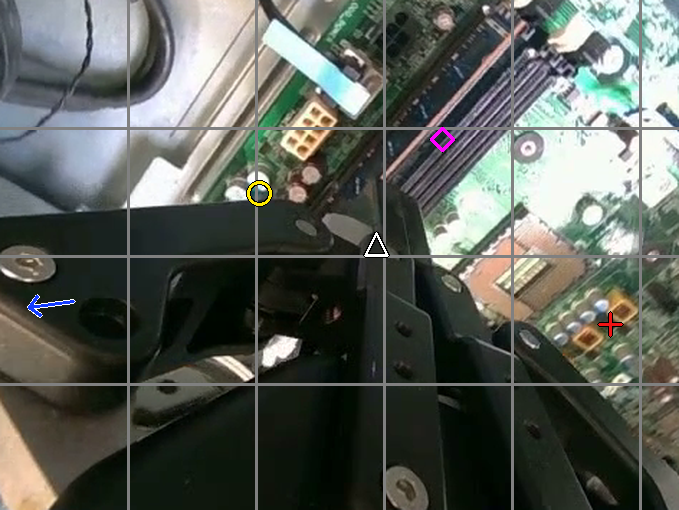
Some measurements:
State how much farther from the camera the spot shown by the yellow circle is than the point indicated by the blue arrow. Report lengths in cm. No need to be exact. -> I'd say 13 centimeters.
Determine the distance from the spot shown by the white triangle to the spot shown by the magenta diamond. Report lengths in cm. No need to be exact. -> Roughly 8 centimeters in a straight line.
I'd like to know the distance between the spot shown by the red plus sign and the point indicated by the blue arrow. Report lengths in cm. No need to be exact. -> I'd say 23 centimeters.
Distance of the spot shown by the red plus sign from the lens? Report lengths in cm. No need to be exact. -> Roughly 24 centimeters from the viewpoint.
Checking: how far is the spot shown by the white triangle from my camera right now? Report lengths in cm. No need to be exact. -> Approximately 12 centimeters.
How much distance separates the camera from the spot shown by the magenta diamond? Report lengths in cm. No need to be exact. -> Somewhere near 19 centimeters.
